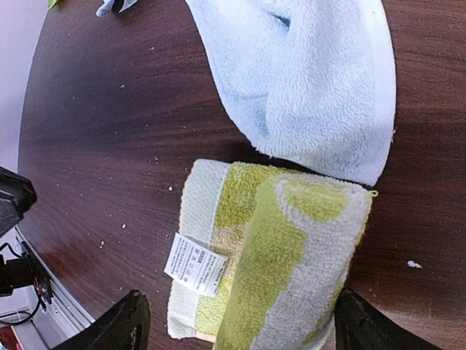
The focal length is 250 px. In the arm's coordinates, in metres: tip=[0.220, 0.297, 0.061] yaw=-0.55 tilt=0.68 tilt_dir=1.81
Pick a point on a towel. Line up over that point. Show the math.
Towel: at (303, 68)
Spot straight below the gripper: (240, 305)
Offset right in the image ≈ 0.023 m
Offset up in the image ≈ 0.102 m
Image right, in the arm's axes = (cos(yaw), sin(yaw)) = (cos(-0.55), sin(-0.55)) = (0.853, -0.523)
Image up, in the arm's axes = (-sin(yaw), cos(yaw)) = (0.523, 0.853)
Move = offset right × image right + offset up × image up = 0.023 × (0.853, -0.523) + 0.102 × (0.523, 0.853) = (0.073, 0.075) m
Goal = tip + move = (0.220, 0.297) + (0.073, 0.075) = (0.293, 0.372) m
Length of the move = √(0.073² + 0.075²) = 0.105 m
Lined up to begin with (within 0.02 m)? 0.105 ≥ 0.02, so no
